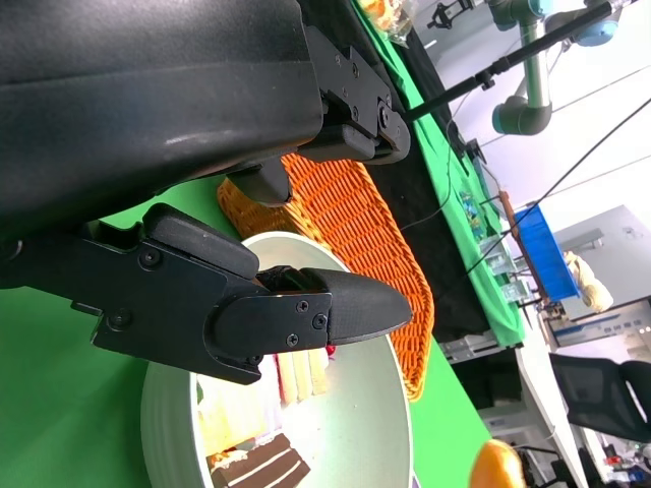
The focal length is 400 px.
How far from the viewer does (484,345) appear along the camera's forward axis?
3.508 feet

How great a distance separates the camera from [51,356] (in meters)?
0.21

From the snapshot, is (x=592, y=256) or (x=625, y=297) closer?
(x=625, y=297)

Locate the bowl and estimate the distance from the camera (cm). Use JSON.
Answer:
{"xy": [355, 426], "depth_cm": 30.8}

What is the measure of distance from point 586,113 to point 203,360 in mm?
2079

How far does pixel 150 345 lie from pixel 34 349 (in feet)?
0.58

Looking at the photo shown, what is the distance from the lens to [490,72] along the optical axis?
757 mm

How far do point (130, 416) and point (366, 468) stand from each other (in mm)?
164

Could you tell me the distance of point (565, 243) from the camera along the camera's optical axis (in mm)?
1487

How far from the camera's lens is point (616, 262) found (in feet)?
4.23

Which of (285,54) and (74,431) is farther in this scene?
(74,431)

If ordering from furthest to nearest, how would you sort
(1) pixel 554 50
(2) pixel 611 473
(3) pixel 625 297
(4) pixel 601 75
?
(2) pixel 611 473, (4) pixel 601 75, (1) pixel 554 50, (3) pixel 625 297

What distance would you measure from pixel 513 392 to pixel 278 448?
1.42m

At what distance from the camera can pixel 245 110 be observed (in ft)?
0.21

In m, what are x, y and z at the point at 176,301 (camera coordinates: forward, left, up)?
(0.075, 0.029, -0.011)

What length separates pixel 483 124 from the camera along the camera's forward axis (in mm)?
1761

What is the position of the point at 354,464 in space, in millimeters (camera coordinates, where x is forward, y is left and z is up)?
(289, -16, -159)

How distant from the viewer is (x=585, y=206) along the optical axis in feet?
6.27
